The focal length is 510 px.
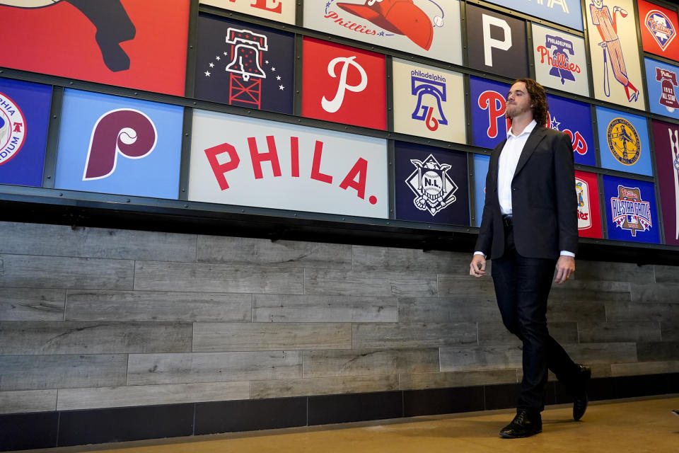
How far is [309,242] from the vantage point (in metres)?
2.46

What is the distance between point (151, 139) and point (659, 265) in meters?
3.30

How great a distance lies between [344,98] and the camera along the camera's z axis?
8.29 feet

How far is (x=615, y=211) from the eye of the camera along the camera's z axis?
3.15 m

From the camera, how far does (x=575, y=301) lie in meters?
3.12

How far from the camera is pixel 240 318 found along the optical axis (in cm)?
224

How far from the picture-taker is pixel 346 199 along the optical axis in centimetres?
242

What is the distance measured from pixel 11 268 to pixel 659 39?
4.28 metres

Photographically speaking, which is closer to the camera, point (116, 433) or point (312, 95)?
point (116, 433)

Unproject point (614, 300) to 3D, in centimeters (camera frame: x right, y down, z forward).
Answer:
(175, 47, 325)

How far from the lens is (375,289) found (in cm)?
255

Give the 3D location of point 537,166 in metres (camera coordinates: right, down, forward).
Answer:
(0.83, -0.25, 2.13)

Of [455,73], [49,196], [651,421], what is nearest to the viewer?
[49,196]

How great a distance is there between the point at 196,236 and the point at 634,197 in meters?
2.71

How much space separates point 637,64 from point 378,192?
2.35 m

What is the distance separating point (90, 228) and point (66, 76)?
1.98ft

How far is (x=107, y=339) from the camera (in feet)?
6.57

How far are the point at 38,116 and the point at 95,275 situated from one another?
0.65 meters

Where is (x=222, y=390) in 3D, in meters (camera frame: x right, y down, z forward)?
(-0.49, 0.69, 2.14)

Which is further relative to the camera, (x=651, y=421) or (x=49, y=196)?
(x=651, y=421)

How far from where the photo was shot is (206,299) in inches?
86.8

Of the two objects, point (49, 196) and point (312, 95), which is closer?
point (49, 196)

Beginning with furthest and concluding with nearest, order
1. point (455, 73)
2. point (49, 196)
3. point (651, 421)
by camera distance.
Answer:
point (455, 73)
point (651, 421)
point (49, 196)
